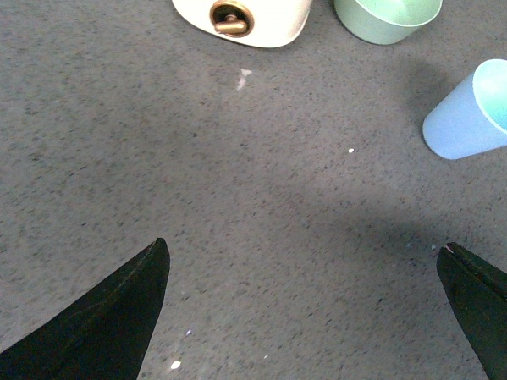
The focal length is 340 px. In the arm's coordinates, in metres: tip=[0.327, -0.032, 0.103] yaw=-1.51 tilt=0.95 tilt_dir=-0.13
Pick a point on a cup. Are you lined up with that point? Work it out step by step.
Cup: pixel (480, 112)
Going straight down, the gripper lands at: (218, 296)
Error right in the image ≈ 0.190 m
Error up in the image ≈ 0.142 m
Image right, in the arm's axes = (cos(yaw), sin(yaw)) = (cos(-1.51), sin(-1.51)) = (0.061, -0.998)
Image up, in the arm's axes = (-sin(yaw), cos(yaw)) = (0.998, 0.061)
Move = error right * image right + error up * image up = 0.190 * (0.061, -0.998) + 0.142 * (0.998, 0.061) = (0.153, -0.181) m
Goal = tip + move = (0.327, -0.032) + (0.153, -0.181) = (0.480, -0.213) m
Length of the move = sqrt(0.153^2 + (-0.181)^2) = 0.237 m
Lined up (within 0.02 m)? 0.237 >= 0.02, so no
